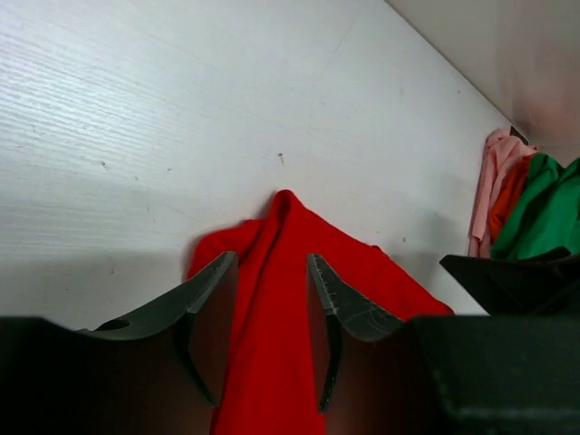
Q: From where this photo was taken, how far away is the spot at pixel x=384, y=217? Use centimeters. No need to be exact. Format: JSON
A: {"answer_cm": 37}
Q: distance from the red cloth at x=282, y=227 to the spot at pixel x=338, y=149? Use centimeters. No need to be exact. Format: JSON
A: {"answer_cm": 9}
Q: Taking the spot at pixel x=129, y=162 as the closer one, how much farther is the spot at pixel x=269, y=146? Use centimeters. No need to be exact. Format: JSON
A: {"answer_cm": 6}
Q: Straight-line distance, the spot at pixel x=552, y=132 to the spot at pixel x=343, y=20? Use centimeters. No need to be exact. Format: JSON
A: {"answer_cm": 50}
